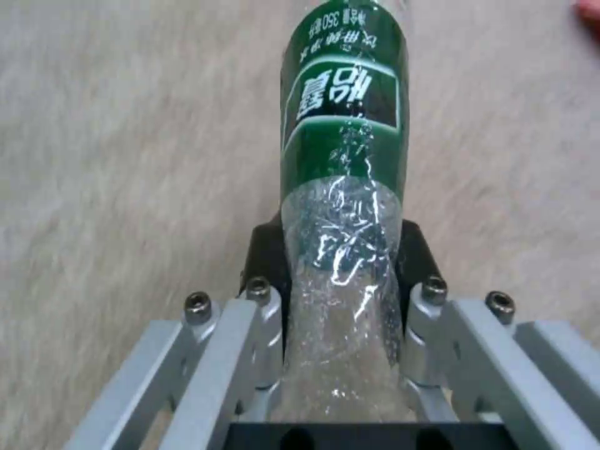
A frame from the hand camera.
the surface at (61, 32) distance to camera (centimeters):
21.4
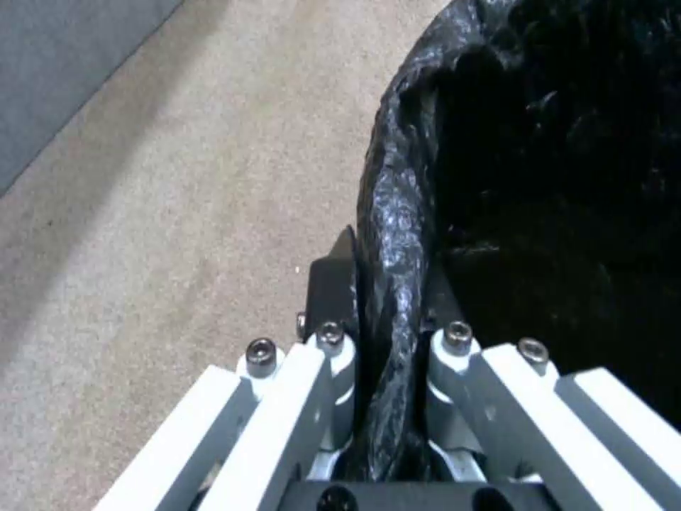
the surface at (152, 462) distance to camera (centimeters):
6.1
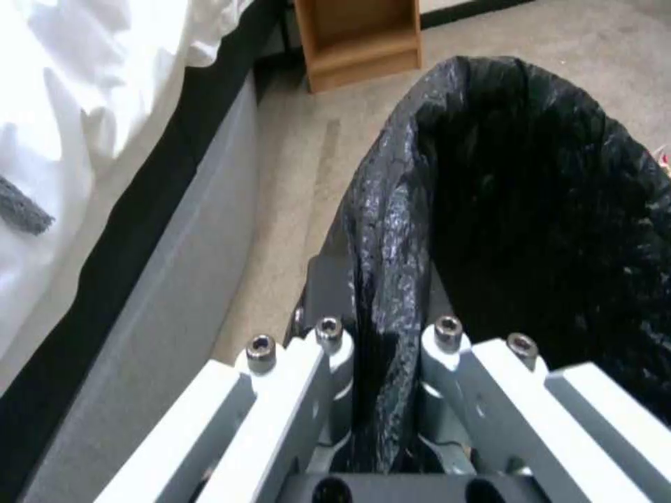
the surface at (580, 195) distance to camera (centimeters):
20.3
